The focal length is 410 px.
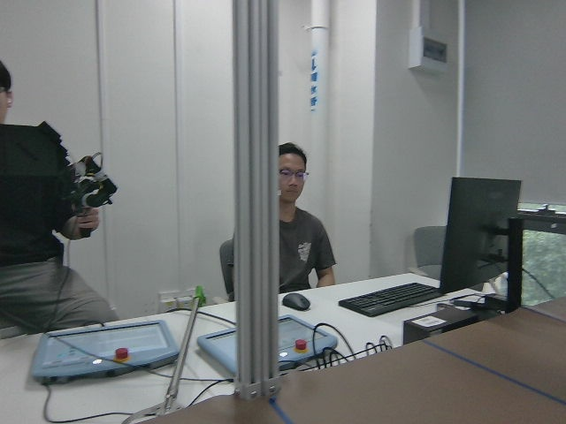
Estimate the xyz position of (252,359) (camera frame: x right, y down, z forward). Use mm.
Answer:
(-46, 219, 613)

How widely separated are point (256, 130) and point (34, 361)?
0.674 metres

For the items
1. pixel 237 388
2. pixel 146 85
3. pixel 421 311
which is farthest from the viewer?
pixel 146 85

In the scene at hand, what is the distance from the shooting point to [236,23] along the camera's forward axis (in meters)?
0.559

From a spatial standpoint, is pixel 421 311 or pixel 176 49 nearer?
pixel 421 311

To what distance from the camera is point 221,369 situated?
861 mm

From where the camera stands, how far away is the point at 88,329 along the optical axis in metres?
1.001

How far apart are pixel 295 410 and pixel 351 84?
2.290m

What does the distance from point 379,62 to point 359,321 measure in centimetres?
167.7

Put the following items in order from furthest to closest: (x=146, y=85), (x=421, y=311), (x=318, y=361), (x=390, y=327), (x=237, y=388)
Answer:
(x=146, y=85) > (x=421, y=311) > (x=390, y=327) > (x=318, y=361) > (x=237, y=388)

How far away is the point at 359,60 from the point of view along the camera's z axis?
2.501 meters

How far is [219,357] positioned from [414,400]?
1.431ft

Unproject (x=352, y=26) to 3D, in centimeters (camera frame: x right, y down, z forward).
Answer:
(42.6, -115.0, 252.1)

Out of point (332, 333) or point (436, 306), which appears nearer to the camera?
point (332, 333)

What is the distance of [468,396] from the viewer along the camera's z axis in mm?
622

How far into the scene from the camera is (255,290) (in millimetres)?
611

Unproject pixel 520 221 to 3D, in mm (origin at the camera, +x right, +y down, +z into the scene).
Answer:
(661, 21, 1141)

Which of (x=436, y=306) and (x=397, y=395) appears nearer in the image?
(x=397, y=395)

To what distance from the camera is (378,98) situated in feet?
7.664

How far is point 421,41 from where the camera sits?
245.7 centimetres

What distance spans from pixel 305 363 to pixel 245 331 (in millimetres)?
343

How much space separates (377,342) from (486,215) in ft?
1.459

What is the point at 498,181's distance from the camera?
110.9cm
